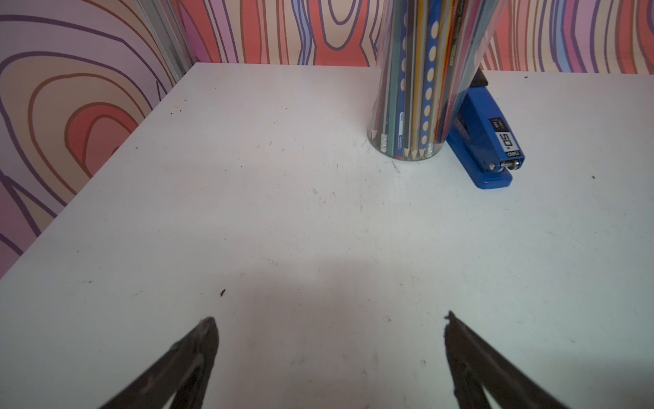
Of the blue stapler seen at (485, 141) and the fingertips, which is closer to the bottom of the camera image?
The fingertips.
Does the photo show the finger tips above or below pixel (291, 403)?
Above.
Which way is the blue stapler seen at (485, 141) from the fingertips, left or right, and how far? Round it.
6 inches right.
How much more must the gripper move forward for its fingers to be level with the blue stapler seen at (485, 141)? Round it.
6 inches.
